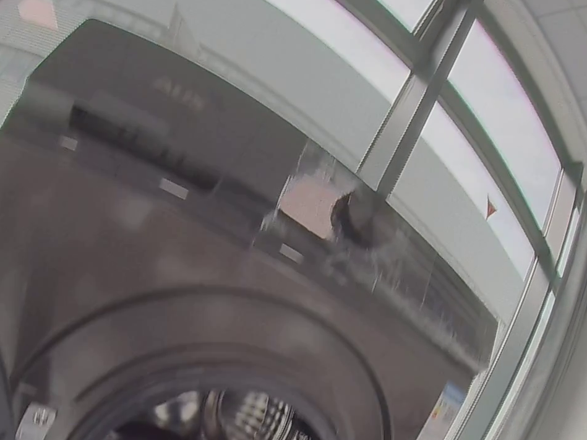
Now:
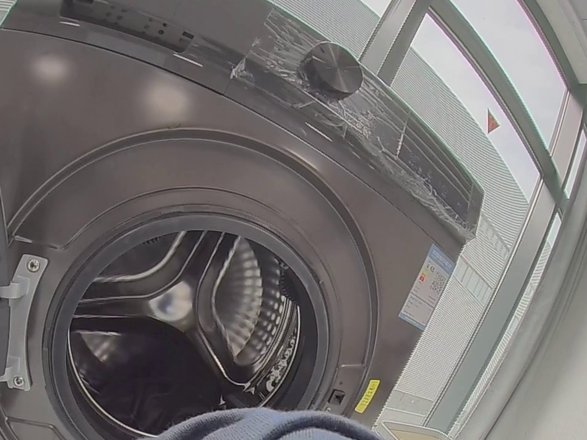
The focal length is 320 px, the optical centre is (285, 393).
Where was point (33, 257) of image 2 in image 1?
[39, 408]
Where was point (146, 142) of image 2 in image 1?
[165, 297]
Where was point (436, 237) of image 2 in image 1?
[451, 375]
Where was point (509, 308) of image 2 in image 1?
[505, 385]
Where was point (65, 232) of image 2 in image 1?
[75, 386]
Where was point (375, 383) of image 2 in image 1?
out of view
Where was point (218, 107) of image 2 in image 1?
[242, 262]
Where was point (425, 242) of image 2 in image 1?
[441, 381]
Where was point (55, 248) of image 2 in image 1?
[64, 401]
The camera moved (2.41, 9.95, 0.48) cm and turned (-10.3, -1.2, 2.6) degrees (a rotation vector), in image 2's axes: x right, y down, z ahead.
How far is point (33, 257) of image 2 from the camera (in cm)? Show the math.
In image 1: (39, 408)
Lens distortion: too large to triangulate
Depth ≈ 21.9 cm
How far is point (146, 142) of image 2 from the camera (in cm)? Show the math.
In image 1: (165, 297)
Lens distortion: too large to triangulate
Depth ≈ 21.3 cm
